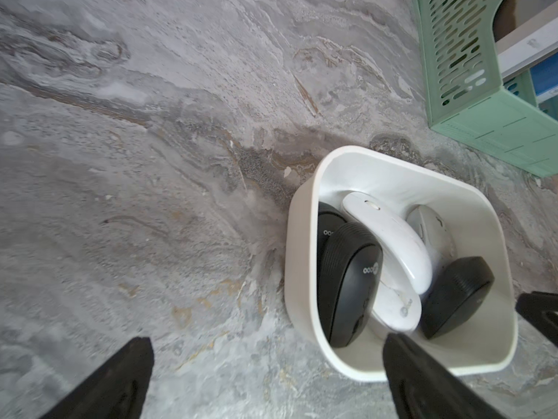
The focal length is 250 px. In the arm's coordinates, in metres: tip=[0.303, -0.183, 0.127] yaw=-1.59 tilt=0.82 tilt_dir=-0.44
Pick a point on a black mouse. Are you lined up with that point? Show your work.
Black mouse: pixel (348, 279)
Spot straight below the gripper: (211, 308)
Offset right in the picture ≈ 0.087 m
Offset up in the picture ≈ 0.021 m
Picture right, in the arm's axes = (cos(yaw), sin(yaw)) = (cos(-1.59), sin(-1.59)) = (-0.019, -1.000)
Picture up, in the arm's axes = (-sin(yaw), cos(yaw)) = (1.000, -0.019)
Move = offset right × picture right + offset up × picture up = 0.087 × (-0.019, -1.000) + 0.021 × (1.000, -0.019) = (0.019, -0.087) m
New position = tip + move = (0.303, -0.183) + (0.019, -0.087) = (0.322, -0.270) m
Distance to move = √(0.019² + (-0.087)²) = 0.089 m
Lined up (within 0.02 m)? 0.089 ≥ 0.02, so no
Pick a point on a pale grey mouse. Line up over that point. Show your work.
Pale grey mouse: pixel (433, 226)
Spot straight below the gripper: (211, 308)
Offset right in the picture ≈ 0.229 m
Offset up in the picture ≈ 0.070 m
Picture right, in the arm's axes = (cos(yaw), sin(yaw)) = (cos(-1.59), sin(-1.59)) = (-0.019, -1.000)
Picture up, in the arm's axes = (-sin(yaw), cos(yaw)) = (1.000, -0.019)
Move = offset right × picture right + offset up × picture up = 0.229 × (-0.019, -1.000) + 0.070 × (1.000, -0.019) = (0.066, -0.230) m
New position = tip + move = (0.303, -0.183) + (0.066, -0.230) = (0.369, -0.413) m
Distance to move = √(0.066² + (-0.230)²) = 0.239 m
Lined up before moving (within 0.02 m)? 0.239 ≥ 0.02, so no
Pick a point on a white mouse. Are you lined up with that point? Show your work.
White mouse: pixel (398, 245)
Spot straight below the gripper: (211, 308)
Offset right in the picture ≈ 0.150 m
Offset up in the picture ≈ 0.046 m
Picture right, in the arm's axes = (cos(yaw), sin(yaw)) = (cos(-1.59), sin(-1.59)) = (-0.019, -1.000)
Picture up, in the arm's axes = (-sin(yaw), cos(yaw)) = (1.000, -0.019)
Move = offset right × picture right + offset up × picture up = 0.150 × (-0.019, -1.000) + 0.046 × (1.000, -0.019) = (0.043, -0.151) m
New position = tip + move = (0.303, -0.183) + (0.043, -0.151) = (0.346, -0.334) m
Distance to move = √(0.043² + (-0.151)²) = 0.157 m
Lined up (within 0.02 m)? 0.157 ≥ 0.02, so no
